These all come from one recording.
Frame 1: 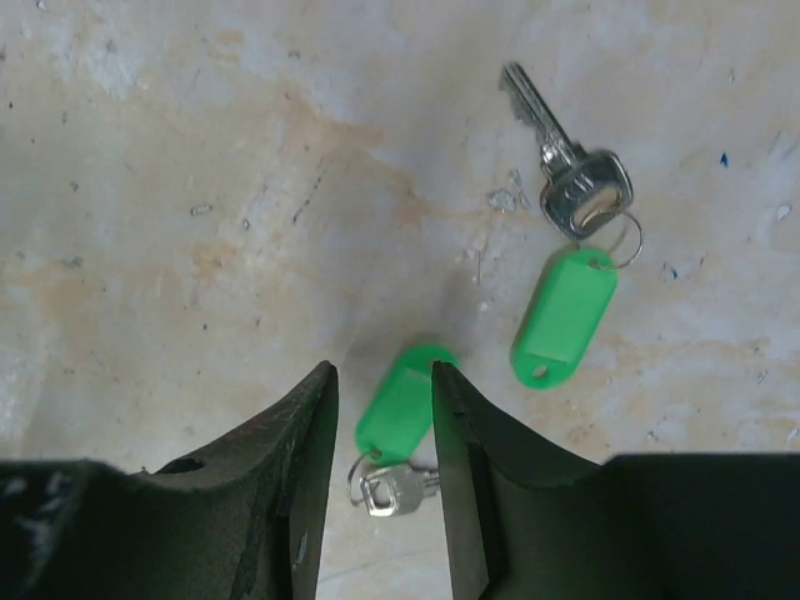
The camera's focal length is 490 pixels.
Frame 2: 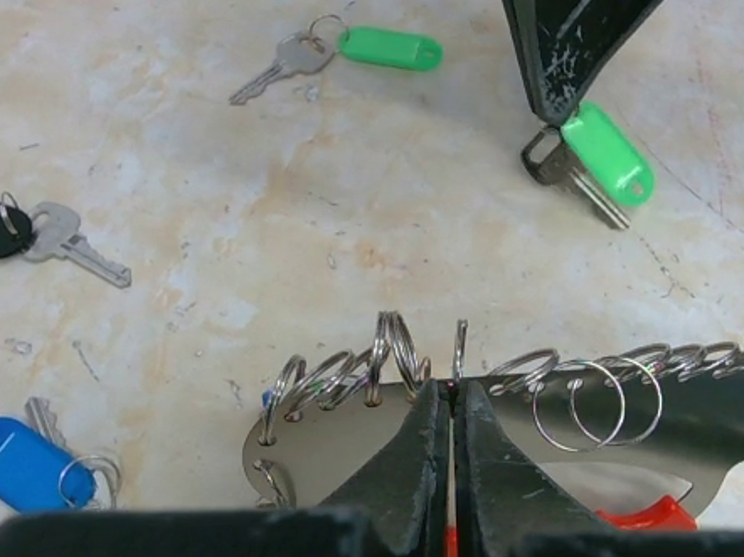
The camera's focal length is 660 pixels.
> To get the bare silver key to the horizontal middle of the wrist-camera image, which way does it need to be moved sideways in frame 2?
Right.
